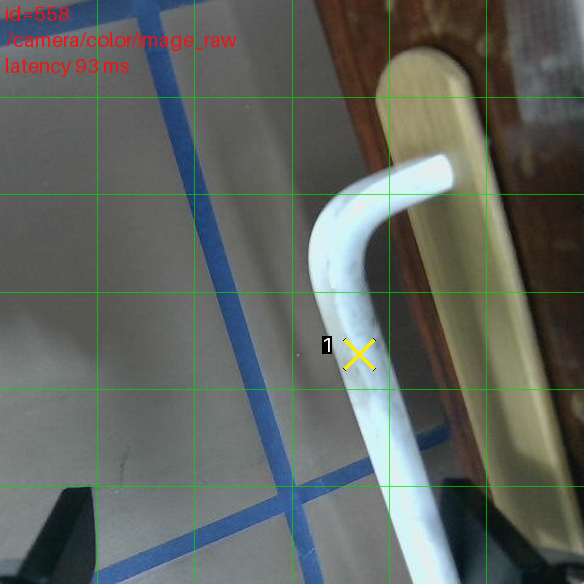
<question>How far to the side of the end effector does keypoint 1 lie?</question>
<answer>Right by 0.017 m</answer>
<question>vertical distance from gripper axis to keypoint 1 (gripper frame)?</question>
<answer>Up by 0.050 m</answer>
